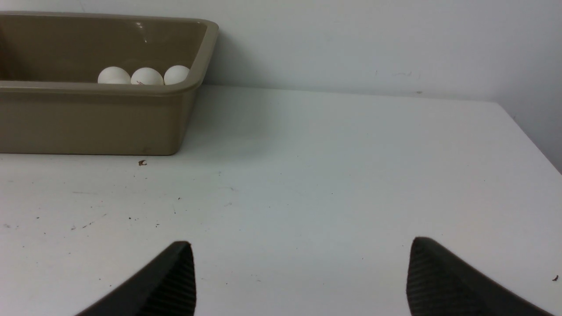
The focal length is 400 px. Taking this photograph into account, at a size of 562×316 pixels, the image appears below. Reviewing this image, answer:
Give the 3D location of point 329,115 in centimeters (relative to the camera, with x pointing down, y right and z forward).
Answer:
(-6.6, 5.4, 53.2)

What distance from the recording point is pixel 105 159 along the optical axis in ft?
1.396

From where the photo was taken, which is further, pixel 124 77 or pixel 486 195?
pixel 124 77

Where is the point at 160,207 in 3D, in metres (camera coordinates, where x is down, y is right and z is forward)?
(0.039, -0.119, 0.367)

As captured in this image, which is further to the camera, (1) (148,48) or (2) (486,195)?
(1) (148,48)

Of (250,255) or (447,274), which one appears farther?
(250,255)

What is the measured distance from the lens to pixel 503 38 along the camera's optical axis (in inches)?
21.68

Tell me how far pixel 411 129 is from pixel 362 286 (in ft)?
0.875

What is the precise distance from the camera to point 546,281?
0.315 m

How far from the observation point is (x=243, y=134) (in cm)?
48.1

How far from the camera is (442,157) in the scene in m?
0.458

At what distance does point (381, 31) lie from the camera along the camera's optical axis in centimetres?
54.7

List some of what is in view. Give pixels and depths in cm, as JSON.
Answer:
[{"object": "bin", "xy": [88, 119], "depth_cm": 38.7}]

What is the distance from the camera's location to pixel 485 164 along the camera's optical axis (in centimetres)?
45.0

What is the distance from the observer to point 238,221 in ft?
1.170

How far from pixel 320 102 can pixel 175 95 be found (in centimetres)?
25.1

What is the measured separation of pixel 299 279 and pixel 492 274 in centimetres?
15.5

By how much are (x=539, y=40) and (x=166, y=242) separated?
0.551 meters
